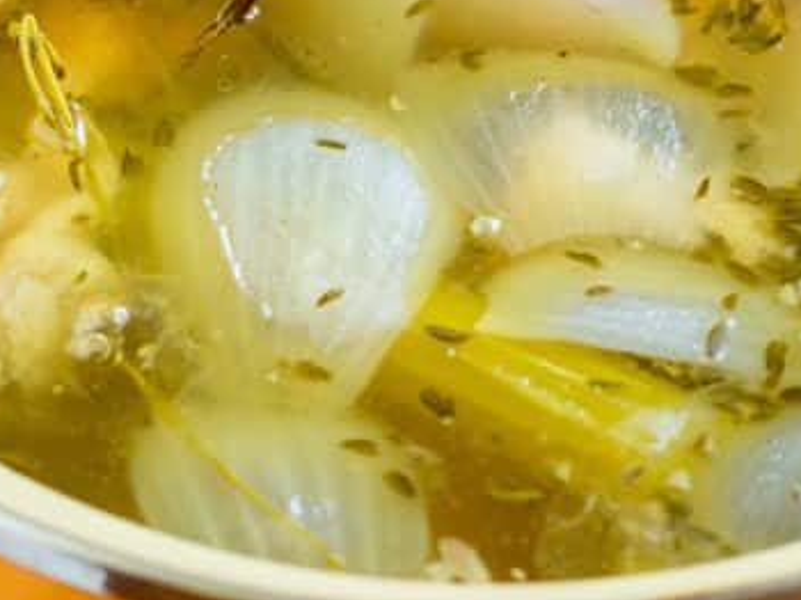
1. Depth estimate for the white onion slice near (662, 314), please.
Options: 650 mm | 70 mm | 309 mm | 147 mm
650 mm
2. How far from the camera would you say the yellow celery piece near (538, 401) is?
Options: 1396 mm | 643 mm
643 mm
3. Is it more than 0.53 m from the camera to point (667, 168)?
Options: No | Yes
Yes
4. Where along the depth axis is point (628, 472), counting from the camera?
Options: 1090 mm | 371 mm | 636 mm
636 mm
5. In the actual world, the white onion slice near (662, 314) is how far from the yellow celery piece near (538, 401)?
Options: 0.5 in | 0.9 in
0.9 in
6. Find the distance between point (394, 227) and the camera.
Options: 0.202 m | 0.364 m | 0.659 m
0.659 m
